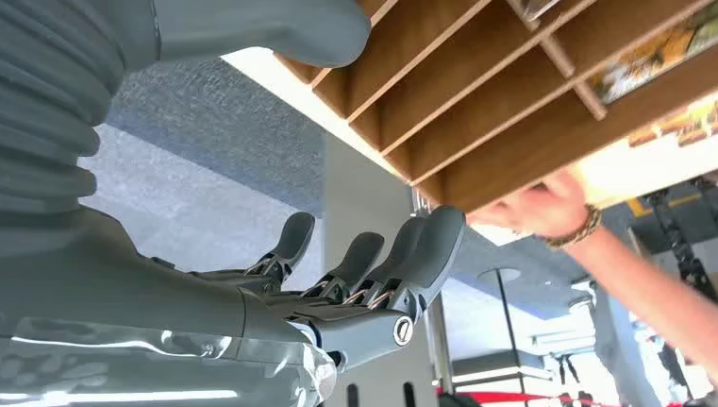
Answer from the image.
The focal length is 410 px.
Tell me the distance between the camera and point (643, 113).
(A) 11.4 centimeters (B) 16.0 centimeters
(B) 16.0 centimeters
which is nearer, point (609, 25) or point (162, 98)
(A) point (162, 98) (B) point (609, 25)
(B) point (609, 25)
How far does the camera sit from point (374, 44)?
(A) 20.3 centimeters (B) 29.9 centimeters
(A) 20.3 centimeters
Is point (523, 26) in excess of 7 centimeters from the lens?
(A) No (B) Yes
(B) Yes
Which is the more faraway one, point (576, 121) or point (416, 178)?
(A) point (576, 121) (B) point (416, 178)
(B) point (416, 178)
